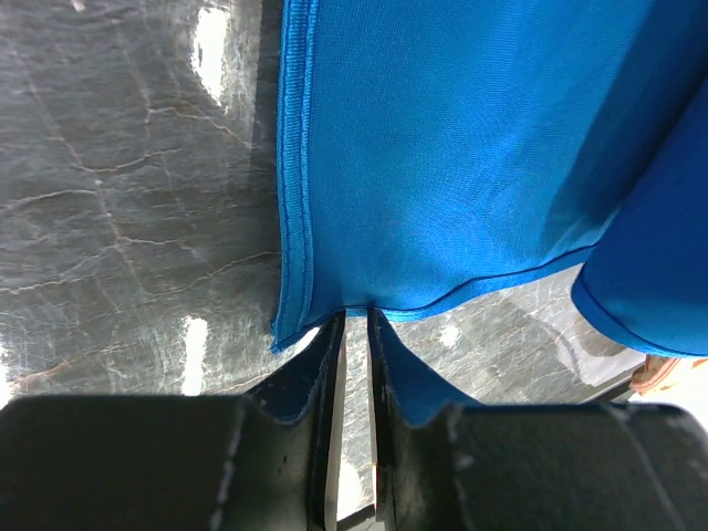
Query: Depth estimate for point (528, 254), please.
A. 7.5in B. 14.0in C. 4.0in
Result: A
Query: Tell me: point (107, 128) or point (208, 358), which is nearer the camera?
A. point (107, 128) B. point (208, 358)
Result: A
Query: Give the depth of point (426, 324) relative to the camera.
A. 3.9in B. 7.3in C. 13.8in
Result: B
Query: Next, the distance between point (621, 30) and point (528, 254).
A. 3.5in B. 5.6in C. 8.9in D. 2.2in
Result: A
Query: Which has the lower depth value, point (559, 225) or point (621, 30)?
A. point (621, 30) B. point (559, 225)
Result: A
